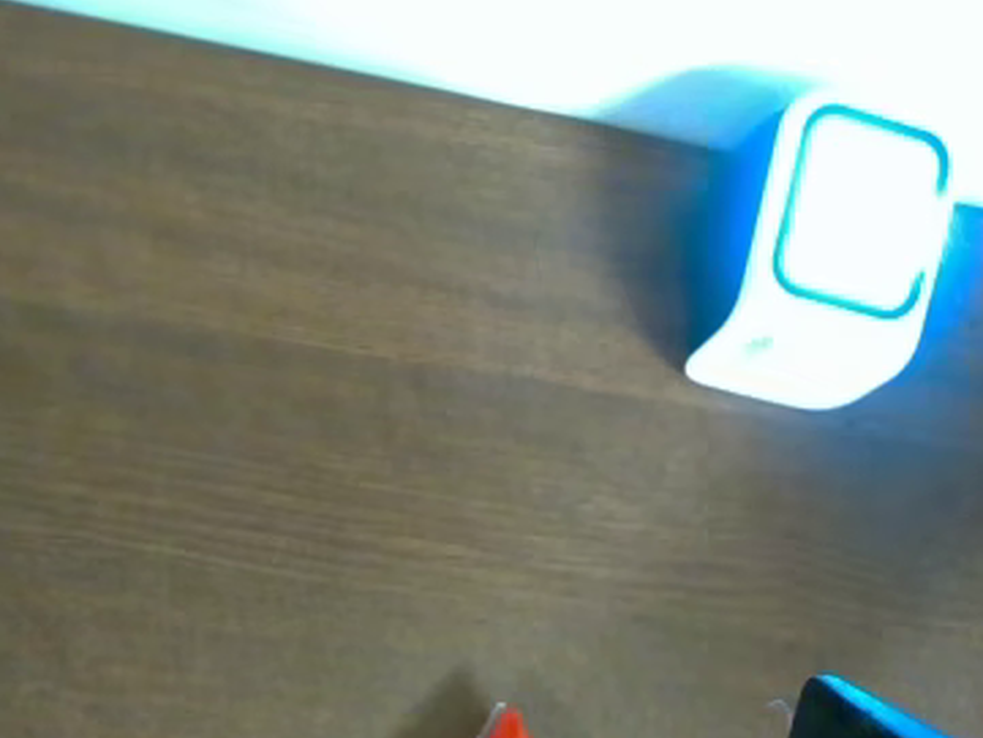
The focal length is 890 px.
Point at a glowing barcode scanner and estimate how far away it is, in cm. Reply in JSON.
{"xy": [815, 339], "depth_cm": 38.6}
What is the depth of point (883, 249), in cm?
38.6
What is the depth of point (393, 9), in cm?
41.0
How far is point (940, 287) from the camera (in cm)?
48.0
